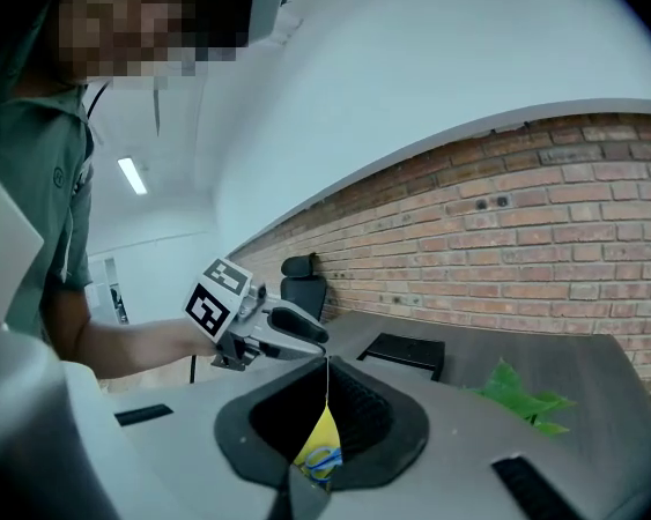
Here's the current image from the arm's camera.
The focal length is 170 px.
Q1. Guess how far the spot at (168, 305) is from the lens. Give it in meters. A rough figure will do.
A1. 2.88 m or so.

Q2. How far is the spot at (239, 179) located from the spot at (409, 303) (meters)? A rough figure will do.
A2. That's roughly 2.00 m.

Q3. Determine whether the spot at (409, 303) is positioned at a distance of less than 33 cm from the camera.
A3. no

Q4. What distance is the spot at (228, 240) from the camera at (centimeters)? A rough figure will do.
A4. Looks like 273 cm.

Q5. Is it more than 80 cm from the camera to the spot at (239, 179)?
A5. yes

